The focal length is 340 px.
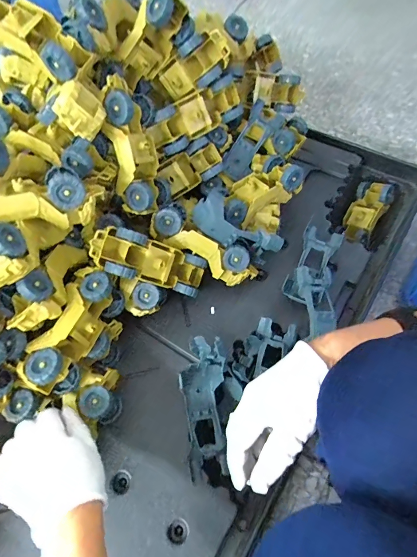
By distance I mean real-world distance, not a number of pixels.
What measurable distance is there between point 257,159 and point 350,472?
19.05 inches

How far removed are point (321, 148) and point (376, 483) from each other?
569 millimetres

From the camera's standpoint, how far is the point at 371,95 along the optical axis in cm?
79.7

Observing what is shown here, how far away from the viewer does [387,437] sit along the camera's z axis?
254mm

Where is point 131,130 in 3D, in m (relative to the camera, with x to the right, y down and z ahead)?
(-0.103, -0.199, 0.460)

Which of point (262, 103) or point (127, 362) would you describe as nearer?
point (127, 362)

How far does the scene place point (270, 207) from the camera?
0.540 meters

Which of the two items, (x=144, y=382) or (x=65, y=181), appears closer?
(x=65, y=181)

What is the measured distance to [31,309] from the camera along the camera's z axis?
0.392m

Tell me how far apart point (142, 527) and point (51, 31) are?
24.23 inches

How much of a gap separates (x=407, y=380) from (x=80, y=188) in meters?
0.373

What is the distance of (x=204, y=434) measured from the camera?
0.480 meters

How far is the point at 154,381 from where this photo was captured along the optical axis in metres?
0.492

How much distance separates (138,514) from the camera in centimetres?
41.1

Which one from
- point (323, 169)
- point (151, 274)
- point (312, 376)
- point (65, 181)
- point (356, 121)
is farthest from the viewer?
point (356, 121)

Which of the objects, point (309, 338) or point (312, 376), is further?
point (309, 338)

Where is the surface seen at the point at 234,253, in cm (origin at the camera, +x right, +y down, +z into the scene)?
(3.7, -3.6, 49.3)

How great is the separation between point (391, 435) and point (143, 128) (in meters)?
0.460

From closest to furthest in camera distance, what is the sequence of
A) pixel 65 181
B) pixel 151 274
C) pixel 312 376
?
1. pixel 312 376
2. pixel 65 181
3. pixel 151 274

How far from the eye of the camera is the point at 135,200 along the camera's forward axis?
1.539ft

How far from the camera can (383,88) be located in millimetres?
798

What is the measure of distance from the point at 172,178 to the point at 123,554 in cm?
49.7

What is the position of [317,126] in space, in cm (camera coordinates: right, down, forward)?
(27.1, -37.7, 84.5)
